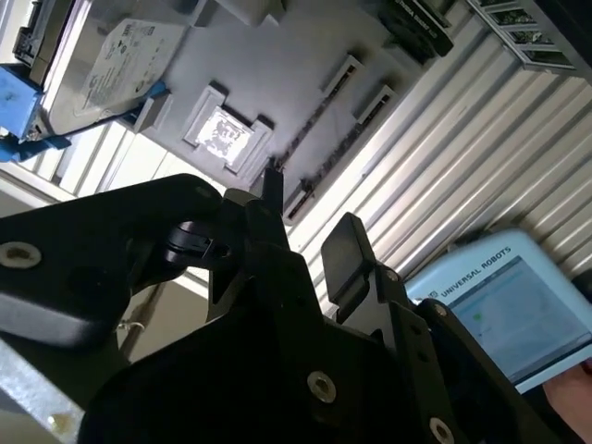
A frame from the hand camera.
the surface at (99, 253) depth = 0.072 m
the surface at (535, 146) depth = 0.335 m
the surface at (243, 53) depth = 0.291 m
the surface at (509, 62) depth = 0.302 m
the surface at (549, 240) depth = 0.382 m
